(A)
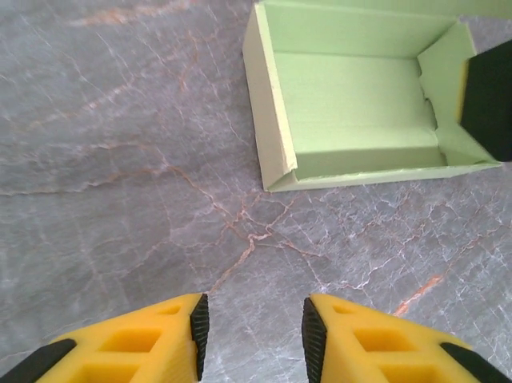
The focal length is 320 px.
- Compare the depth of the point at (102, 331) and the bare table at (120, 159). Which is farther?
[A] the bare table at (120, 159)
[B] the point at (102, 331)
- [A] the bare table at (120, 159)
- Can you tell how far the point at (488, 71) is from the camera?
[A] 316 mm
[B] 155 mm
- [B] 155 mm
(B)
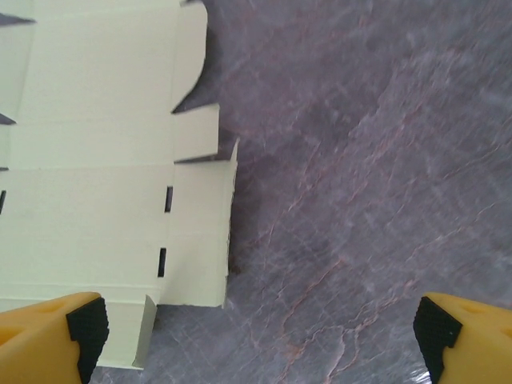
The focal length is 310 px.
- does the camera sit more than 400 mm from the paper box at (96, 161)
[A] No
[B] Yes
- [A] No
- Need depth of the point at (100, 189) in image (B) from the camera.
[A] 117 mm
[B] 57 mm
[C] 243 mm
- [C] 243 mm
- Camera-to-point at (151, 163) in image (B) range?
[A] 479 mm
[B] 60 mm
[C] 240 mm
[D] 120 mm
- [C] 240 mm
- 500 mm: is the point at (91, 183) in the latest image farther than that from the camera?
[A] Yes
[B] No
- [B] No
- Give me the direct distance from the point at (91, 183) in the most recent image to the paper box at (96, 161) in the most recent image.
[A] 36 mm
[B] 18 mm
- [B] 18 mm
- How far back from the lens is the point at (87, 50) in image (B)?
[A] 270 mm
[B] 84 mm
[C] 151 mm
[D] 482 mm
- [A] 270 mm
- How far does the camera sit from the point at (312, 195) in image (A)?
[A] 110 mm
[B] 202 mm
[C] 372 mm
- [B] 202 mm
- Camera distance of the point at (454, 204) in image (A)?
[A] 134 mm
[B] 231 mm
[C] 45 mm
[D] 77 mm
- [B] 231 mm
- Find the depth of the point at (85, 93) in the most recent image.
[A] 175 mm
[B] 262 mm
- [B] 262 mm
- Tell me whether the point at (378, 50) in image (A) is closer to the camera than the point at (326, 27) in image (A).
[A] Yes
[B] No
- [B] No
